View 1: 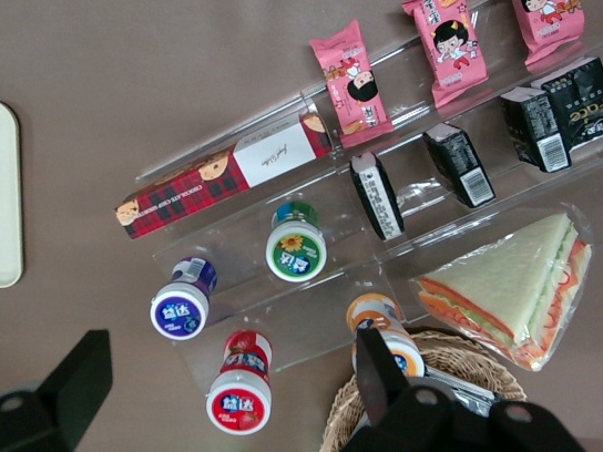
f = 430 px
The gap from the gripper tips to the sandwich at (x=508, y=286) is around 26.5 cm.
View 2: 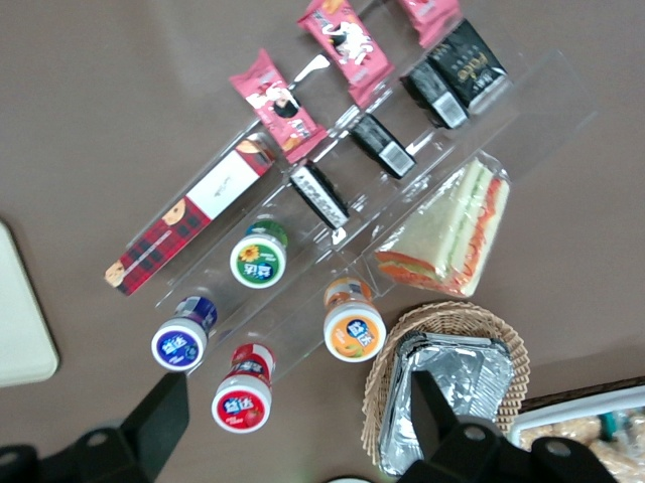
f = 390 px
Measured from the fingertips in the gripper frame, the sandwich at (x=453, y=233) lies 11.4 cm right, 3.8 cm up and 17.6 cm forward.
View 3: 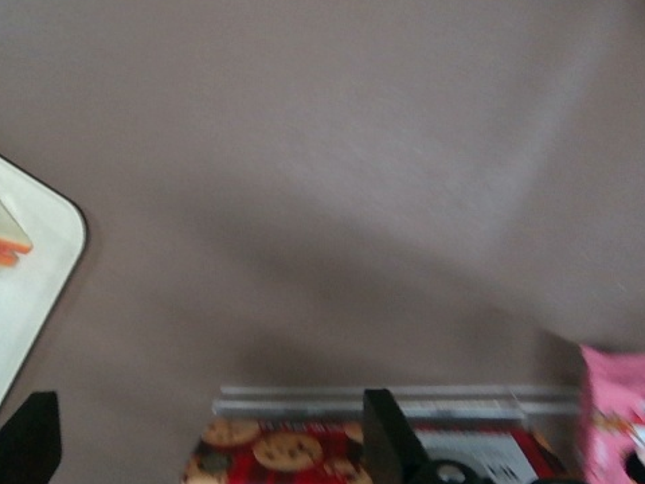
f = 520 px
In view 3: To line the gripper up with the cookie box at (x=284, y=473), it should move 3.1 cm right and 13.1 cm down.
